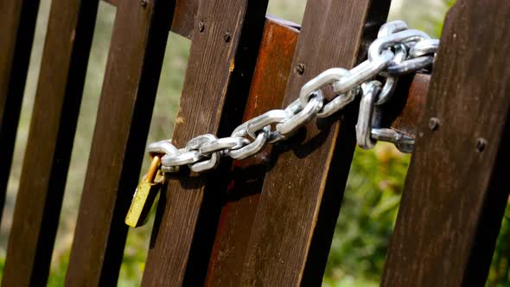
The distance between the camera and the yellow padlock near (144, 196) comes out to 102.0 centimeters.
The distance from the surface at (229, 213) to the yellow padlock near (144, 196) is 8.9 centimeters.
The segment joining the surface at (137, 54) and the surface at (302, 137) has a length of 25.1 centimeters.
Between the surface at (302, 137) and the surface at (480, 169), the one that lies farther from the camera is the surface at (302, 137).
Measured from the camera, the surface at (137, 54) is 107.1 centimeters away.
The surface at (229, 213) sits 99.0 centimeters from the camera.
